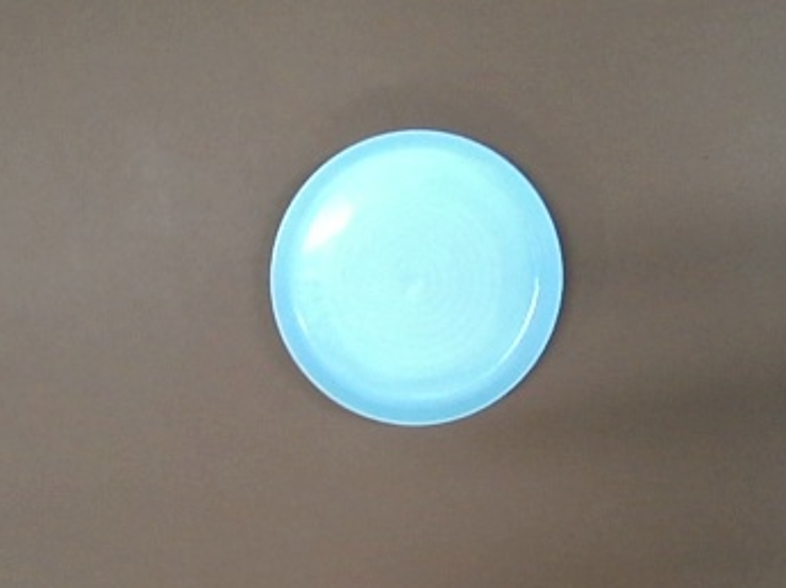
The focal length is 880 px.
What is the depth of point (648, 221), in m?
0.559
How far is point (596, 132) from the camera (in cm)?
55.0
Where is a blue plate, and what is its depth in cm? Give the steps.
Position in the image: (416, 253)
Edge pixels: (416, 130), (416, 423)
Apparent size = 423 - 130 = 293 px
True size ≈ 18.4 cm
Distance from the camera = focal length × true size / apparent size = 880 × 18.4 / 293 = 55.3 cm
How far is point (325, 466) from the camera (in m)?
0.605
